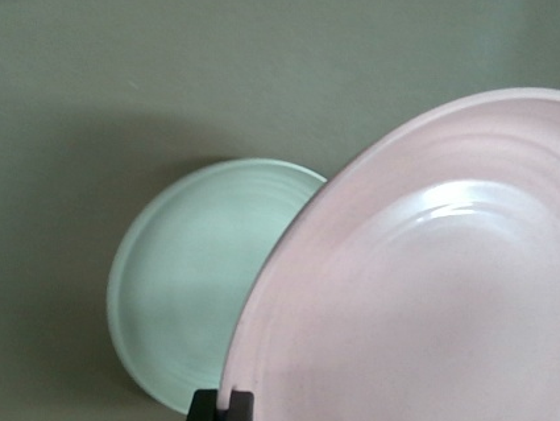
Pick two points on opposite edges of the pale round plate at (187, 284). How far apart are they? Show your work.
Physical size ≈ 16.8 cm
Edge pixels: (134, 381), (250, 159)
Size in the image = √((250 - 134)² + (381 - 159)²) = 250 px
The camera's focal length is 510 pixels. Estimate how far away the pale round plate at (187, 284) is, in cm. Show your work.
Depth = focal length × physical size / size in the image = 510 × 16.8 / 250 = 34.3 cm
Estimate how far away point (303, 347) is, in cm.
17.6
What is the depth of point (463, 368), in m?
0.20
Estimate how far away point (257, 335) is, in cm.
16.6
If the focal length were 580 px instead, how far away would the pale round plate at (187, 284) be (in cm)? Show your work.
Depth = focal length × physical size / size in the image = 580 × 16.8 / 250 = 39.0 cm
